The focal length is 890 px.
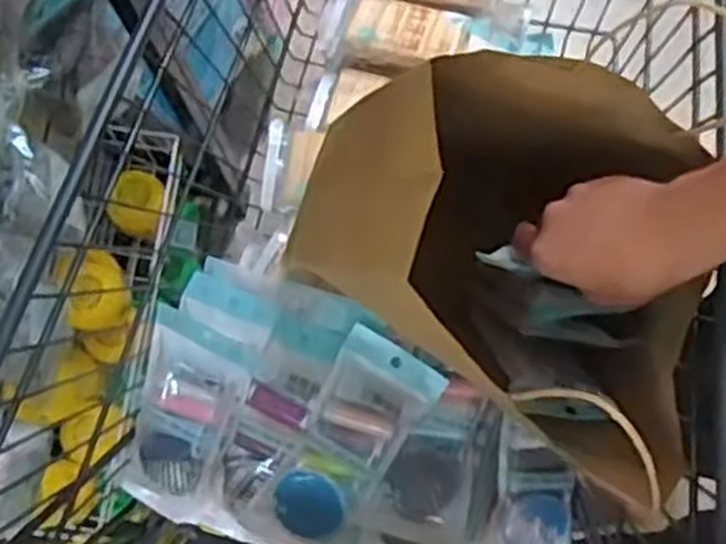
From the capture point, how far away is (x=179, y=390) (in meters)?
0.74

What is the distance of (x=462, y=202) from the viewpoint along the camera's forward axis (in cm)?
64.0

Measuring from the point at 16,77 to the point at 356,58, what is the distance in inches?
12.29

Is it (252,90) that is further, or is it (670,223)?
(252,90)

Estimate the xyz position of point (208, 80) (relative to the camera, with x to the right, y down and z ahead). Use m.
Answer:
(-0.215, -0.268, 1.249)

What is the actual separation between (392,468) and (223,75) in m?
0.74

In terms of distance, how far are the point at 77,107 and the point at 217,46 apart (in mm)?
563

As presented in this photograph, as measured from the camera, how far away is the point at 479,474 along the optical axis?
0.80 m

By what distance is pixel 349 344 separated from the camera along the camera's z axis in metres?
0.74

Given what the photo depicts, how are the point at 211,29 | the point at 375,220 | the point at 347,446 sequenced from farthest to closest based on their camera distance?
the point at 211,29 → the point at 347,446 → the point at 375,220

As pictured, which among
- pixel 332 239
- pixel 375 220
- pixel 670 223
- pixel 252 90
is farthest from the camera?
pixel 252 90

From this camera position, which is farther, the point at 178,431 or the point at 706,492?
the point at 178,431

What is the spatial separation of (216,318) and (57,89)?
0.22m

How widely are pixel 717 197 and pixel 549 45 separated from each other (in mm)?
469

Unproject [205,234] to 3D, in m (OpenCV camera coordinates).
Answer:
(-0.229, -0.054, 1.300)

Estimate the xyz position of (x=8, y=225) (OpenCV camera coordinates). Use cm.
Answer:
(-26.2, -3.4, 66.8)

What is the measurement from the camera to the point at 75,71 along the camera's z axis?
71.9 centimetres

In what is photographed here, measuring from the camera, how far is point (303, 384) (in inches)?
30.21

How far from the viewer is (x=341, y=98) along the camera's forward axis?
2.722 ft

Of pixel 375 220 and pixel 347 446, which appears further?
pixel 347 446

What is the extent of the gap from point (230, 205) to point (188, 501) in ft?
1.90

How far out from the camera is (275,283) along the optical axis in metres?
0.79

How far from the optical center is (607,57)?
88.5 centimetres
